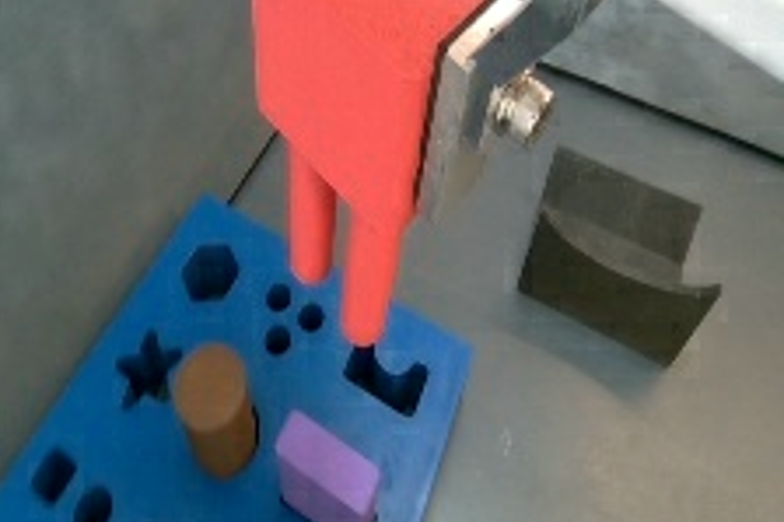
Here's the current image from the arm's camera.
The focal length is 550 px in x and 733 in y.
Is the width of the brown cylinder larger than 52 mm?
no
Which way, up or down in the image, would the blue board seen at (103, 520) have to slide to end up at the brown cylinder?
up
